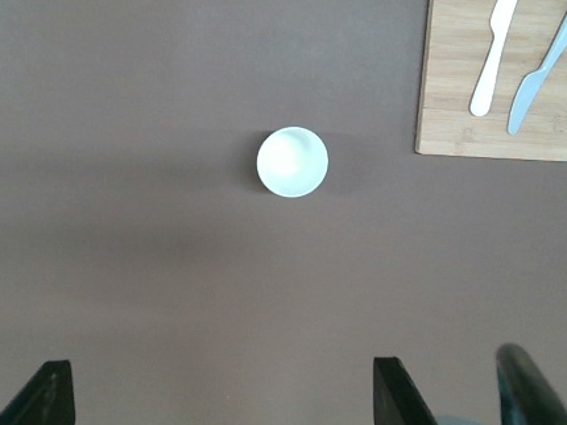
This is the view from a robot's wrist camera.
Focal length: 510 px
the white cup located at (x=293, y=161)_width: 3 inches
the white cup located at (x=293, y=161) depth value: 24 inches
